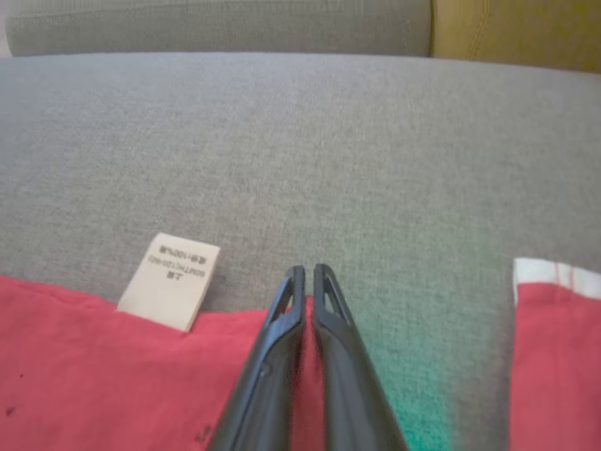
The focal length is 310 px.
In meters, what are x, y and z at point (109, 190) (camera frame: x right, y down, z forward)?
(-0.091, -0.017, 0.150)

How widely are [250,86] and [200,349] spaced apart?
0.523 ft

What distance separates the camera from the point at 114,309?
0.110 m

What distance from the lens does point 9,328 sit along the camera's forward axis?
0.354 ft

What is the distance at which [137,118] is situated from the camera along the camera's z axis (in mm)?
182

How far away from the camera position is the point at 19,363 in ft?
0.328

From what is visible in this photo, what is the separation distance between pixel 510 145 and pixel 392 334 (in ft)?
0.390

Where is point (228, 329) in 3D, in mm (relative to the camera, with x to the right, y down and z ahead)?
(-25, 36, 105)

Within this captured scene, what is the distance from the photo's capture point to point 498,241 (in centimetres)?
12.2

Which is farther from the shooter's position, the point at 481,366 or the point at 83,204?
the point at 83,204

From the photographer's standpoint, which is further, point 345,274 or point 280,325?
point 345,274

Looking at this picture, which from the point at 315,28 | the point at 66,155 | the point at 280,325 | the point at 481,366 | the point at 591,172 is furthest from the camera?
the point at 315,28

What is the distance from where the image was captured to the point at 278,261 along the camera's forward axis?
0.122 metres

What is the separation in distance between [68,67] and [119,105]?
8.2 cm

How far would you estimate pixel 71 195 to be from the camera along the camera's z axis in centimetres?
15.0

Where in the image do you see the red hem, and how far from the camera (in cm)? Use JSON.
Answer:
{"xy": [61, 351], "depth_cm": 10.1}

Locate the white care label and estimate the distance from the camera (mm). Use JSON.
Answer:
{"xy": [170, 280], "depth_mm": 113}

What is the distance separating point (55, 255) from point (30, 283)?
1.5 cm

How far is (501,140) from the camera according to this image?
6.18 inches
